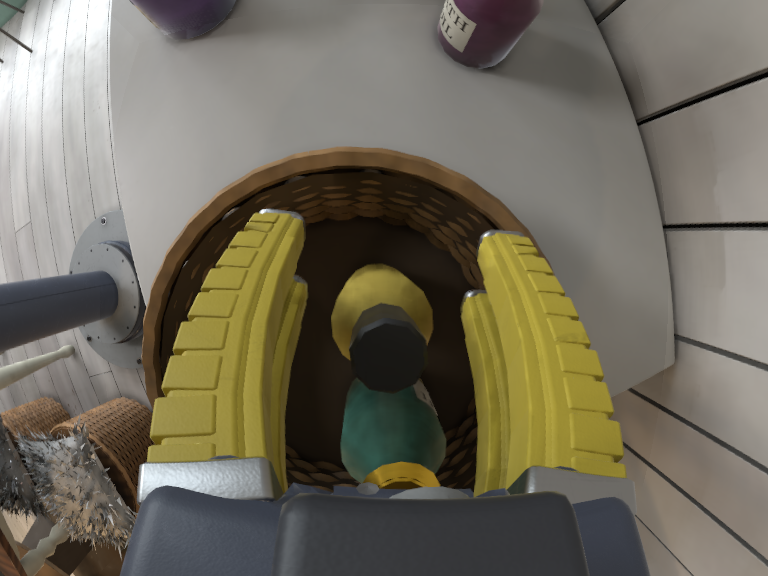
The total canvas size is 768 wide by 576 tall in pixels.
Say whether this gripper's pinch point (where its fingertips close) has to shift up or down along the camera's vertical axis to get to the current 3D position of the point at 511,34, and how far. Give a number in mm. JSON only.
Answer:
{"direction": "up", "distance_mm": 160}

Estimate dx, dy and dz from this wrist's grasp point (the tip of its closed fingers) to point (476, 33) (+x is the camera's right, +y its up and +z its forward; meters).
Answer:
(0.059, 0.162, 0.046)

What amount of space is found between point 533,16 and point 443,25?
0.070m

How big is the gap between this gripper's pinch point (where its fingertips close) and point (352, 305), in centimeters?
2.3

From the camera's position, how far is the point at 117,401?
3.335 ft

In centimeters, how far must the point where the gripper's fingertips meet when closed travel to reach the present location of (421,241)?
11.3

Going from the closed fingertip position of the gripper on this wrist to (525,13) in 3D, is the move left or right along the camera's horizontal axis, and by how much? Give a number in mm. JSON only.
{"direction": "right", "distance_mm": 84}

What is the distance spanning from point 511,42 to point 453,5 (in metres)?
0.049

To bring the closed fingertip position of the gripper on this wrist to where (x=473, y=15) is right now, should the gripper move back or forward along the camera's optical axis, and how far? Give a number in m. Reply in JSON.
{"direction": "forward", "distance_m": 0.030}

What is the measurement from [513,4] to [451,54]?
0.261 feet

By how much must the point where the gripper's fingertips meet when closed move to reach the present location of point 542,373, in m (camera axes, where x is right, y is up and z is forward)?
(0.036, -0.027, -0.067)

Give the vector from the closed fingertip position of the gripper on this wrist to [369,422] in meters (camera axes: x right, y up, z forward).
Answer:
(-0.010, -0.076, 0.032)

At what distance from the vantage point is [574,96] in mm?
248

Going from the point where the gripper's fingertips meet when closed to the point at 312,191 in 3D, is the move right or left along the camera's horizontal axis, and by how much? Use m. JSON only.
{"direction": "left", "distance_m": 0.043}

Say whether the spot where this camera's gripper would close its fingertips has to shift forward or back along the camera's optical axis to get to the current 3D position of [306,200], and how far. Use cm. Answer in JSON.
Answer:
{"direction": "forward", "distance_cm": 6.2}

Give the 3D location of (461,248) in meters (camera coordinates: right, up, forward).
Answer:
(0.051, 0.026, 0.234)

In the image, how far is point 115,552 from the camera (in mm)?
1081

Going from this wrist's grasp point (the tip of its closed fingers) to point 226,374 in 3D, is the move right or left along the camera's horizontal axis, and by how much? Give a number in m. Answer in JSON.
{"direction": "left", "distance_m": 0.036}

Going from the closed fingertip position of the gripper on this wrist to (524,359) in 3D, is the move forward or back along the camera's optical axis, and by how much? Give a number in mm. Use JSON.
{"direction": "back", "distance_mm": 63}

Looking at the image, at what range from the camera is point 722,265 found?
0.203 m
